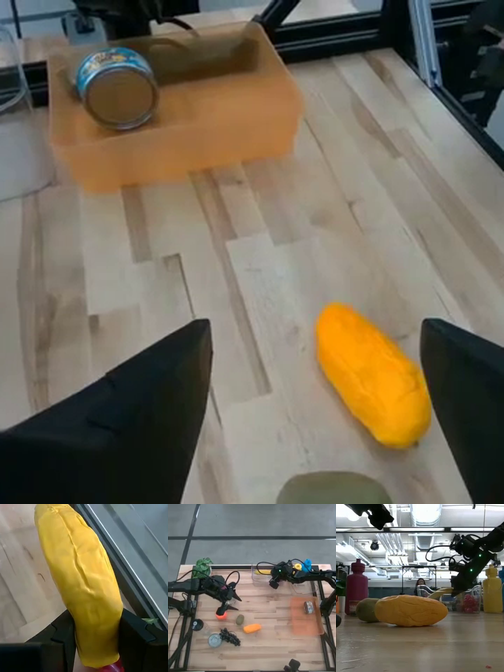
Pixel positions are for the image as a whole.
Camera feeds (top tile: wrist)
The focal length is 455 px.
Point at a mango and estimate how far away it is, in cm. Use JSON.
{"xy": [376, 376], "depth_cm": 30.8}
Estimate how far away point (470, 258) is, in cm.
42.7
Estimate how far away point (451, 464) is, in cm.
31.8
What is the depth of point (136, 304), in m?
0.394
